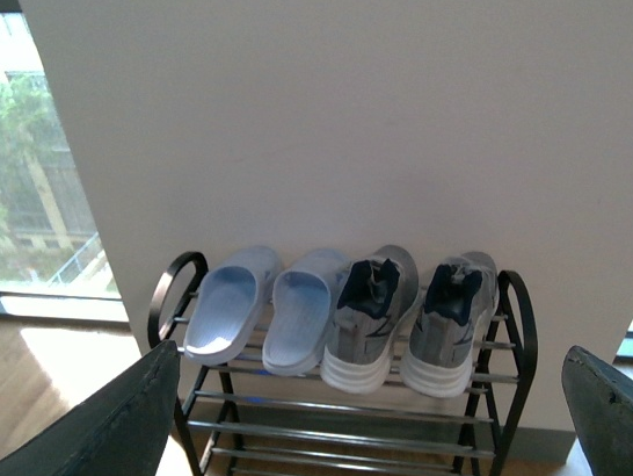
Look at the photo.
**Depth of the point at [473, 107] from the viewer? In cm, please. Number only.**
52.4

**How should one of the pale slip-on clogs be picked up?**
Grip it gently by the rim.

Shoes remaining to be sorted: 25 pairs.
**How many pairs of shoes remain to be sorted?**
There are 25 pairs of shoes remaining to be sorted.

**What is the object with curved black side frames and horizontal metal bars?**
It is a shoe rack.

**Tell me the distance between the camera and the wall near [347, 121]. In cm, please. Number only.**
55.2

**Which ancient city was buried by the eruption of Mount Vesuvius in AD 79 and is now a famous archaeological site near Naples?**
Pompeii.

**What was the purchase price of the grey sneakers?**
Cannot be determined from the photo.

